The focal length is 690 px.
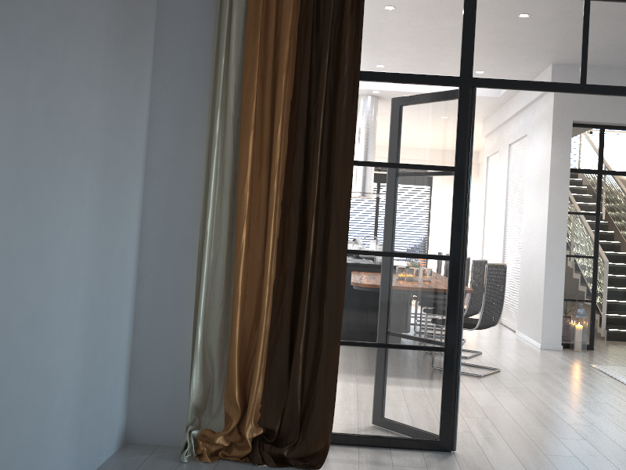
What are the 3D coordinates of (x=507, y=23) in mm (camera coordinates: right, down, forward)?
(1130, -1226, 3943)

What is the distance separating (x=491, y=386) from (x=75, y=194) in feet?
13.3

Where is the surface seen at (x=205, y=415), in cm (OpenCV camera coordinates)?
(-57, 97, 379)

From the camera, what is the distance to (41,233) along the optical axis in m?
2.64

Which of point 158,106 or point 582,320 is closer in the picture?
point 158,106

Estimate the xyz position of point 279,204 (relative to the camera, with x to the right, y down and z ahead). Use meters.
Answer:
(-0.18, -0.17, 3.73)

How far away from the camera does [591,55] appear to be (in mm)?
3916

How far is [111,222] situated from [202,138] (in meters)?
0.74

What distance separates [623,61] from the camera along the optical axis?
3.91m

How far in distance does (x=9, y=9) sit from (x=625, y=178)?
13414 millimetres

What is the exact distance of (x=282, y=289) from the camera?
3.70 metres

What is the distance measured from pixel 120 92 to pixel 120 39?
246 mm

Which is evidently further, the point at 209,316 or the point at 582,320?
the point at 582,320

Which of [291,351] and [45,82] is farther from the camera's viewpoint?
[291,351]

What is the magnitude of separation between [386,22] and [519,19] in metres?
0.77

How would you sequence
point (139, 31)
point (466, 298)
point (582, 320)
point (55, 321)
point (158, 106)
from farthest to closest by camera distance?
point (466, 298) > point (582, 320) > point (158, 106) > point (139, 31) > point (55, 321)

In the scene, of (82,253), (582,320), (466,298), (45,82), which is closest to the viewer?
(45,82)

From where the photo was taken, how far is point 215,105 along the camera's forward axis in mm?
3783

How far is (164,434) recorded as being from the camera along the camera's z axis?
3839 millimetres

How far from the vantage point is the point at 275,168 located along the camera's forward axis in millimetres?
3671

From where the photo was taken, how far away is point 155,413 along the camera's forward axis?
3842 millimetres

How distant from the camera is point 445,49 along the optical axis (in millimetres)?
3965

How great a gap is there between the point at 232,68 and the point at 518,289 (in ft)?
22.0
